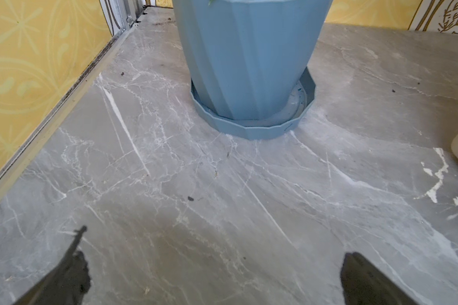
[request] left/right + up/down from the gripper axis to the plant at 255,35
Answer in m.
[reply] right by 0.030 m; up by 0.057 m
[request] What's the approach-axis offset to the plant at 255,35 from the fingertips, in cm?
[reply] 11.8 cm
